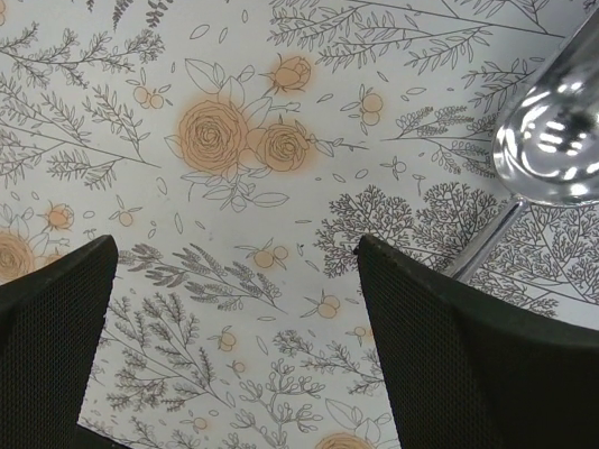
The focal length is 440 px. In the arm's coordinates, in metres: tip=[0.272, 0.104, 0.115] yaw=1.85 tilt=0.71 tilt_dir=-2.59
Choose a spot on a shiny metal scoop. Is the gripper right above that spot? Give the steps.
Shiny metal scoop: pixel (545, 146)
Where the gripper would land: (280, 187)
Error right in the image ~ 0.122 m
Error up in the image ~ 0.027 m
Image right, in the arm's axes = (cos(yaw), sin(yaw)) = (cos(1.85), sin(1.85)) = (-0.276, 0.961)
Image up, in the arm's axes = (-sin(yaw), cos(yaw)) = (-0.961, -0.276)
Move = error right * image right + error up * image up = 0.122 * (-0.276, 0.961) + 0.027 * (-0.961, -0.276) = (-0.060, 0.110) m
Goal = tip + move = (0.272, 0.104) + (-0.060, 0.110) = (0.212, 0.214) m
Length of the move = sqrt((-0.060)**2 + 0.110**2) = 0.125 m
Lined up (within 0.02 m)? 0.125 >= 0.02, so no
